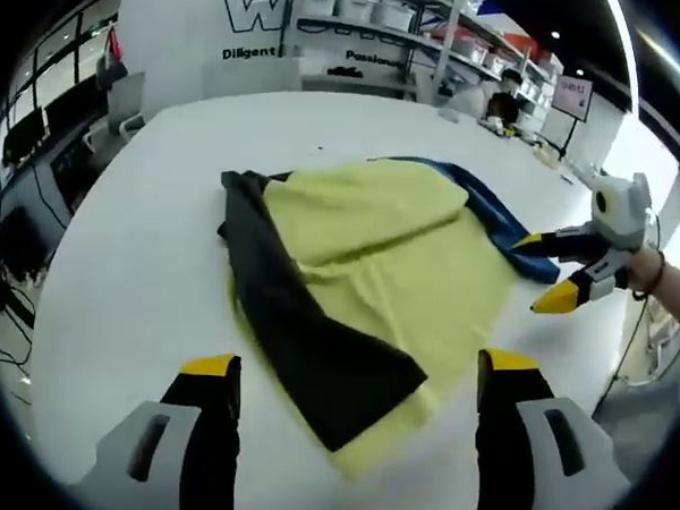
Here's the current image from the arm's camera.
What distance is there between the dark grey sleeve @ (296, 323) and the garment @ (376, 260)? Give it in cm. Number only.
10.3

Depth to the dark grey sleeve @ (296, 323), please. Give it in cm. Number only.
17.0

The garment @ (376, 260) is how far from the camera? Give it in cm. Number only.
23.3

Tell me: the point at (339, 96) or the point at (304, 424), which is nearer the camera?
point at (304, 424)

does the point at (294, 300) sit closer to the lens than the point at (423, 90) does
yes

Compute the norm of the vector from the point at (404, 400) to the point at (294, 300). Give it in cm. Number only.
11.1

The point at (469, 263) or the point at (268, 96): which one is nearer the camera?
point at (469, 263)

